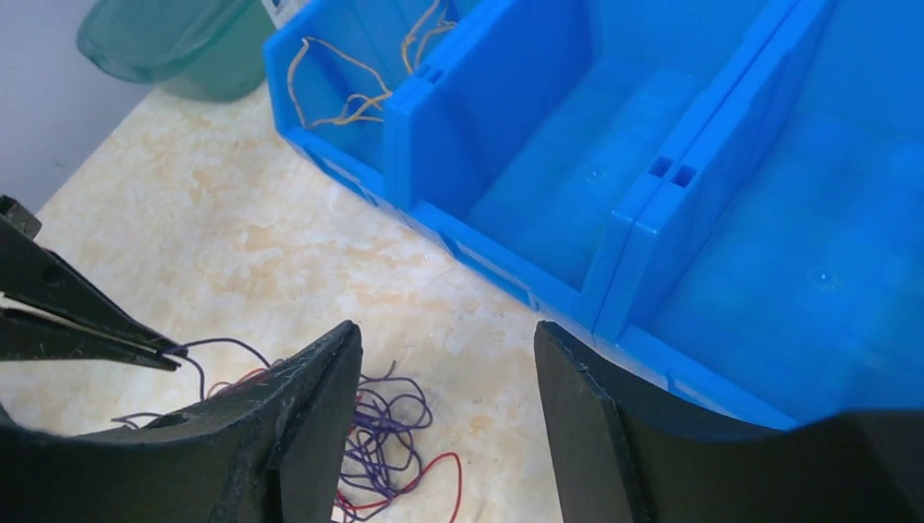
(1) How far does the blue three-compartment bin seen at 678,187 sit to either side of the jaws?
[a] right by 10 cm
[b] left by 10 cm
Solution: [a]
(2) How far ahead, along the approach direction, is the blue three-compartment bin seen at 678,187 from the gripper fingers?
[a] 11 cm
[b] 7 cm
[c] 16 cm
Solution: [b]
